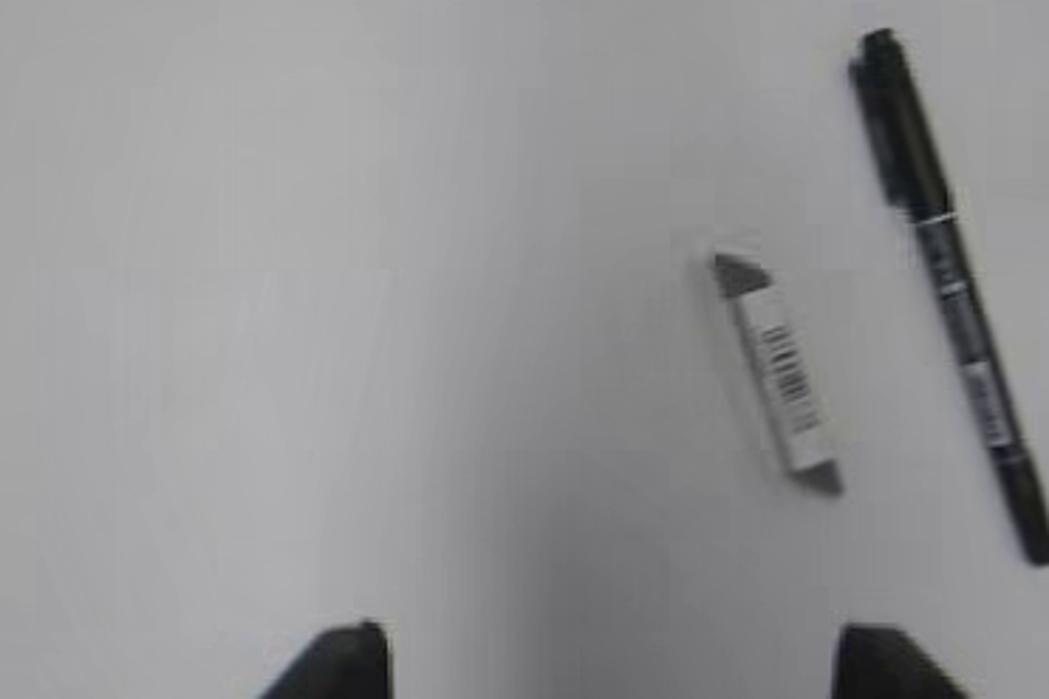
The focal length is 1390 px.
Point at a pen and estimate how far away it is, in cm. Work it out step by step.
Location: (903, 142)
Edge pixels: (868, 34), (1033, 564)
Size in pixels = sqrt((1033 - 868)^2 + (564 - 34)^2) = 555 px
Physical size: about 13.7 cm
Distance = focal length * physical size / size in pixels = 1390 * 13.7 / 555 = 34.3 cm
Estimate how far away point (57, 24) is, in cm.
33.3
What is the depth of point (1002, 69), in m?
0.353
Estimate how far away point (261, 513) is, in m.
0.335
